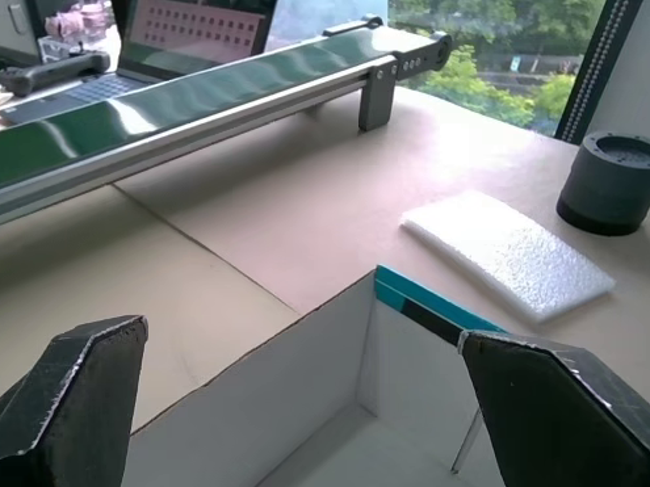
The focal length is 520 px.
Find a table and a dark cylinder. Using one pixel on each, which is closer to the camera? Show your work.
Table: pixel (289, 194), depth ≈ 46.5 cm
Dark cylinder: pixel (615, 181), depth ≈ 39.6 cm
Depths: 39.6 < 46.5
Closer: dark cylinder
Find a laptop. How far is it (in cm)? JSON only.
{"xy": [184, 36], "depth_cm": 82.3}
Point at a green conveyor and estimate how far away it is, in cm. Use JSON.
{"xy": [156, 122], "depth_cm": 40.8}
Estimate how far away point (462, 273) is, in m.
0.373
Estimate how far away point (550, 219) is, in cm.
43.1
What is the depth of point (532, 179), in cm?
47.8
